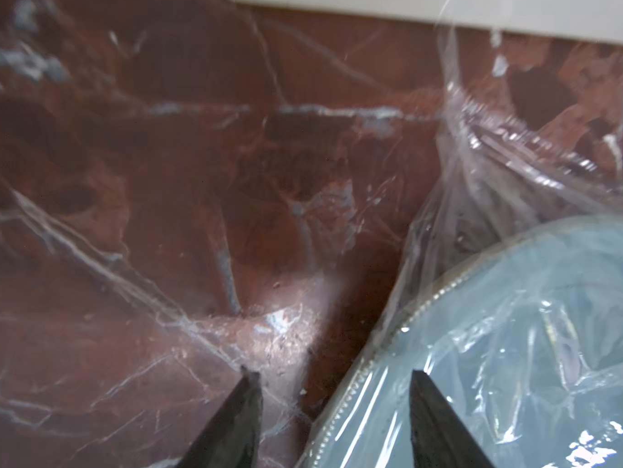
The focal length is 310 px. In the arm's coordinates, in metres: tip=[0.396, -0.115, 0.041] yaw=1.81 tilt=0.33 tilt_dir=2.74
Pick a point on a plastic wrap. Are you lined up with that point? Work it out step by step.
Plastic wrap: at (581, 317)
Where the gripper would land: (321, 333)
Offset right in the picture ≈ 0.112 m
Offset up in the picture ≈ 0.002 m
Picture right, in the arm's axes = (cos(yaw), sin(yaw)) = (cos(1.81), sin(1.81)) = (-0.237, 0.972)
Picture up, in the arm's axes = (-sin(yaw), cos(yaw)) = (-0.972, -0.237)
Move = offset right * picture right + offset up * picture up = 0.112 * (-0.237, 0.972) + 0.002 * (-0.972, -0.237) = (-0.028, 0.108) m
Target = tip + move = (0.396, -0.115) + (-0.028, 0.108) = (0.368, -0.007) m
Distance to move = sqrt((-0.028)^2 + 0.108^2) = 0.112 m
Lined up (within 0.02 m)? 0.112 >= 0.02, so no
